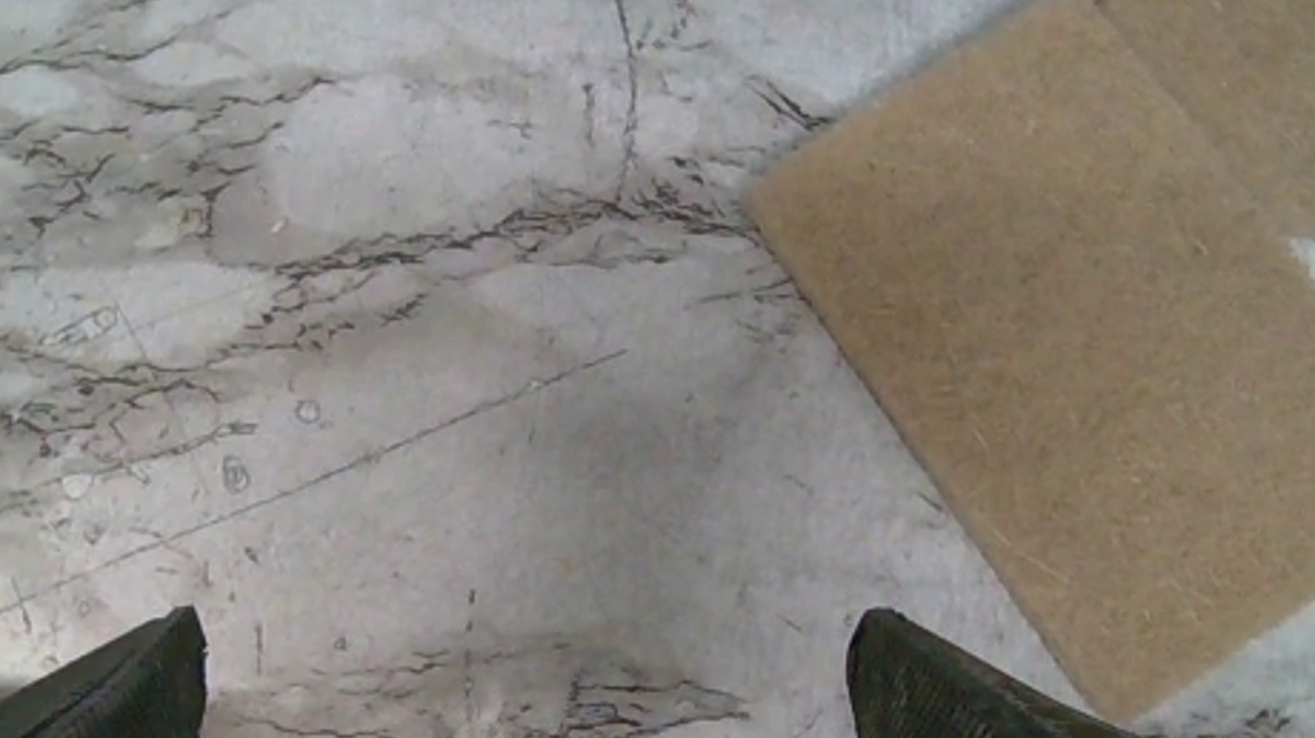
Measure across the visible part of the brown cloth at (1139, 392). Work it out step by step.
True size: about 14.8 cm
Opposite edges: (920, 78), (1291, 611)
Apparent size = sqrt((1291 - 920)^2 + (611 - 78)^2) = 649 px
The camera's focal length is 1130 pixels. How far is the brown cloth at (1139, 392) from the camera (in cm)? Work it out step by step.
Distance = focal length * true size / apparent size = 1130 * 14.8 / 649 = 25.8 cm
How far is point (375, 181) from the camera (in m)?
0.27
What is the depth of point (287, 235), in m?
0.27
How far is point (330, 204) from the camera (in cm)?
27.1
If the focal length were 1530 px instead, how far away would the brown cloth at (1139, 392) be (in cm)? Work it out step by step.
Distance = focal length * true size / apparent size = 1530 * 14.8 / 649 = 34.9 cm
